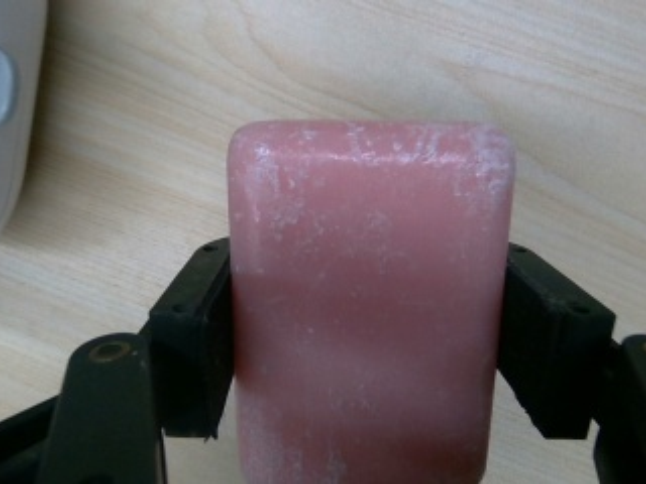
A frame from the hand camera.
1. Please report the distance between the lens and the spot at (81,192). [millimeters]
The spot at (81,192) lies at roughly 157 mm from the camera.
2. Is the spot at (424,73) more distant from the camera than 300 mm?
Nope.
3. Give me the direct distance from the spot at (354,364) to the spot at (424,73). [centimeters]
In the real scene, the spot at (354,364) and the spot at (424,73) are separated by 10.1 cm, point to point.
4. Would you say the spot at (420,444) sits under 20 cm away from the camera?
Yep.
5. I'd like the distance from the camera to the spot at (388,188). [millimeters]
The distance between the lens and the spot at (388,188) is 74 mm.
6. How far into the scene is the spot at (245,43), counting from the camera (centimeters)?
The spot at (245,43) has a depth from the camera of 14.4 cm.
